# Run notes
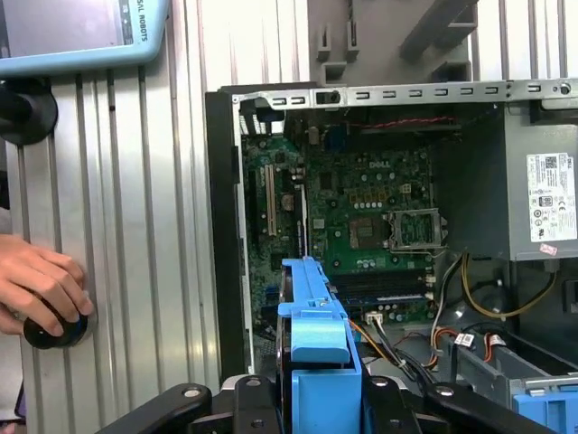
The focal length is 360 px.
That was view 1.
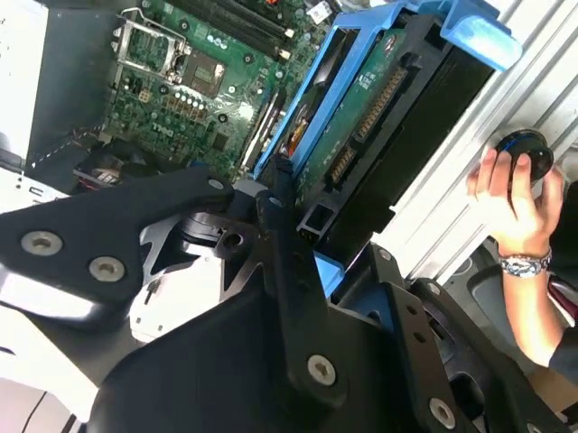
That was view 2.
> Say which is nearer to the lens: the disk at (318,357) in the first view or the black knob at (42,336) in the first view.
The disk.
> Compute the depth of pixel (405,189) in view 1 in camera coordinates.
About 44.2 cm.
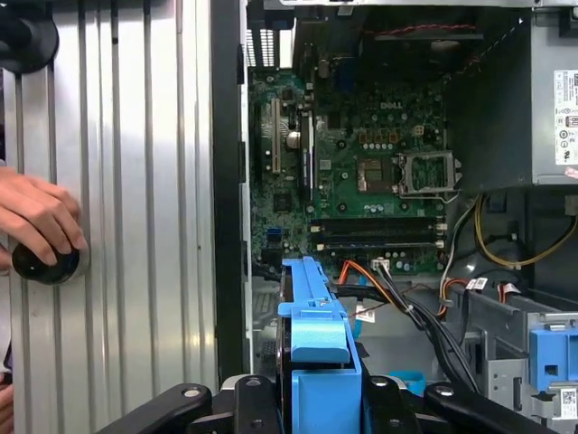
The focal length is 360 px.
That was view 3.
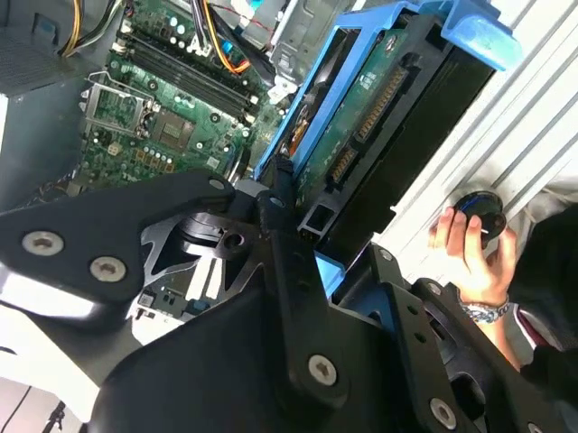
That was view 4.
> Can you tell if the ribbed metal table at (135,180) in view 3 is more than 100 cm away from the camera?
Nope.
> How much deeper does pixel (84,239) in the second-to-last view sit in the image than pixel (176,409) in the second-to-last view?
About 33.6 cm.
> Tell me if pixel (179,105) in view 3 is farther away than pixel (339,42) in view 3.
Yep.
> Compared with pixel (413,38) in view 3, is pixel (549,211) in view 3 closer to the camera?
Nope.
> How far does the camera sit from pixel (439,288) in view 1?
About 45.8 cm.
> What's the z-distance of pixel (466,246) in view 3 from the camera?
About 43.7 cm.
